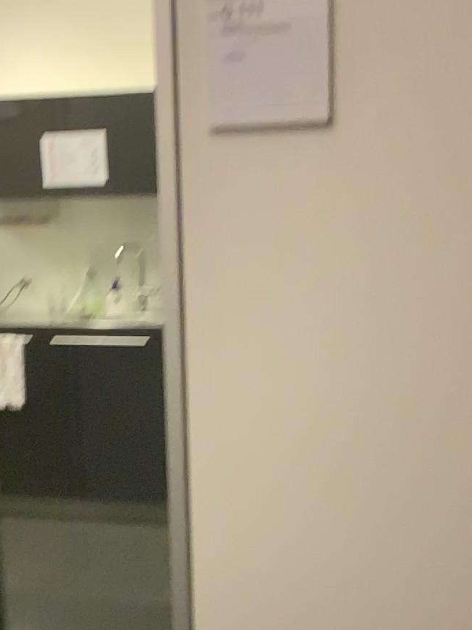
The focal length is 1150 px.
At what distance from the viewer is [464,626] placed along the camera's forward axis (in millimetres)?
1964

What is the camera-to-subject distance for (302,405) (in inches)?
79.1

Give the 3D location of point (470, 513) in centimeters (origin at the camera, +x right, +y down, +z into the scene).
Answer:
(40, 34, 194)

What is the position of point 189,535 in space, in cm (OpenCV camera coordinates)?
(-9, 40, 209)

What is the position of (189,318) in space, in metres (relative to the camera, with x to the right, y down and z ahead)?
(-0.08, 0.01, 2.04)

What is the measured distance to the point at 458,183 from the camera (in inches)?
75.0

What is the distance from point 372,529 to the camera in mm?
1993

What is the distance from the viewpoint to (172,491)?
2.10 metres

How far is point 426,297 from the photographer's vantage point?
1935 mm

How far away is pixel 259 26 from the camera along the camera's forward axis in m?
1.97

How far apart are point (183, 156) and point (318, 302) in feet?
1.12

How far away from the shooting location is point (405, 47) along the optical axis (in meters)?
1.91

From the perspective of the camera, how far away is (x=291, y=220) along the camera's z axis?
1989mm
